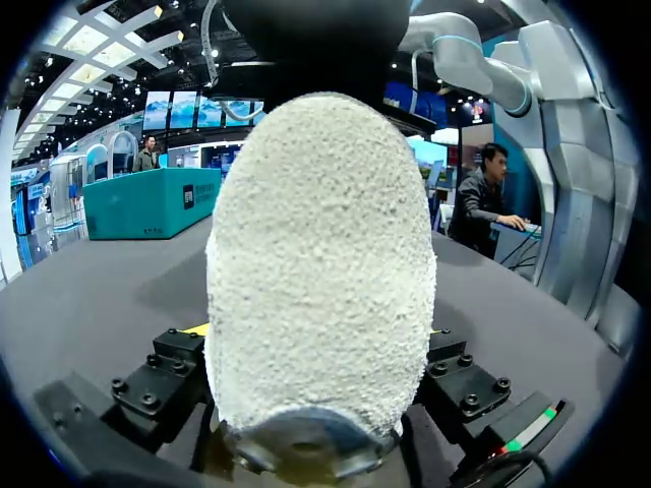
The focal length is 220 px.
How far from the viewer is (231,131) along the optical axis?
4253 millimetres

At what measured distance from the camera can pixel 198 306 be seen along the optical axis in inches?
6.79

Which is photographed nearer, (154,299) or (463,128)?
(154,299)

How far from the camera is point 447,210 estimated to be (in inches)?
58.59

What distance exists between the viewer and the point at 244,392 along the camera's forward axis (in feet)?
0.148

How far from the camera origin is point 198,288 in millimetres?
204

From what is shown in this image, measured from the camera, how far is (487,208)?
1.149m

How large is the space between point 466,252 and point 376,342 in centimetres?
40.3

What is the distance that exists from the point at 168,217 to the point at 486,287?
1.780 feet

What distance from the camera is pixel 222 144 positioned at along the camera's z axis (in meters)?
4.303

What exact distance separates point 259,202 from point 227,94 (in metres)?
0.089

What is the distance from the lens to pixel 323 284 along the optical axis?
49mm

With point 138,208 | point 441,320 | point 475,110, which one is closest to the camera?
point 441,320

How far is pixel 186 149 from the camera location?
4.176 meters

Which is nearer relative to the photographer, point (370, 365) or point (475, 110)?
point (370, 365)

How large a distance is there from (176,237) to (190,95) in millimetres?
5595

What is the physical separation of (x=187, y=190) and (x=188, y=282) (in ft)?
1.003

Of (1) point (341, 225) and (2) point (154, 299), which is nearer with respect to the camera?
(1) point (341, 225)

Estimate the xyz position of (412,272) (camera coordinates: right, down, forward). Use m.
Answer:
(0.025, 0.008, 0.053)

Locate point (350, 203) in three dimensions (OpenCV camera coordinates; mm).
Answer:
(8, -10, 51)

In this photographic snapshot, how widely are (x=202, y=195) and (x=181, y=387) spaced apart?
0.573 m

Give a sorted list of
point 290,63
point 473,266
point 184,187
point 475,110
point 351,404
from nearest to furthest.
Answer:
1. point 351,404
2. point 290,63
3. point 473,266
4. point 184,187
5. point 475,110

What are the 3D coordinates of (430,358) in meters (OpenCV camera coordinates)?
(0.040, 0.041, 0.062)
